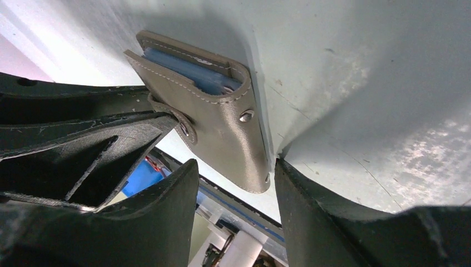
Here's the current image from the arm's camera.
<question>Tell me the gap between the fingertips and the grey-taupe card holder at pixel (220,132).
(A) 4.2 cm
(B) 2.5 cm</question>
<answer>A</answer>
